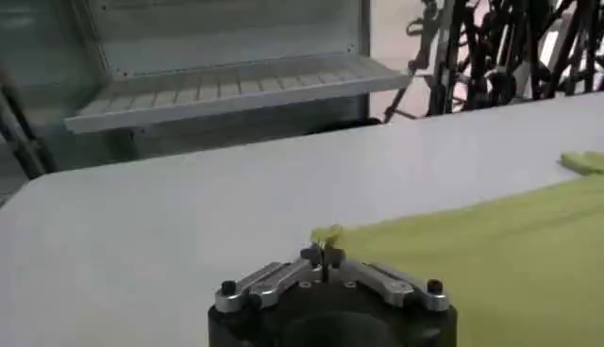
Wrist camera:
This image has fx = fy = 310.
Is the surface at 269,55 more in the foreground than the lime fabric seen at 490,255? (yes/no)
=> no
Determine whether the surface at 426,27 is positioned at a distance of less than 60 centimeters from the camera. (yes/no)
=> no
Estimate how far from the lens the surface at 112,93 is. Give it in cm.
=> About 90.2 centimeters from the camera.
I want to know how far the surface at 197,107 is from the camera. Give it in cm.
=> Its depth is about 80.1 centimeters.
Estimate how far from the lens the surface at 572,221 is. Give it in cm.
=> Looks like 25.0 centimeters.
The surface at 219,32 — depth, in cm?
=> Looks like 104.4 centimeters.
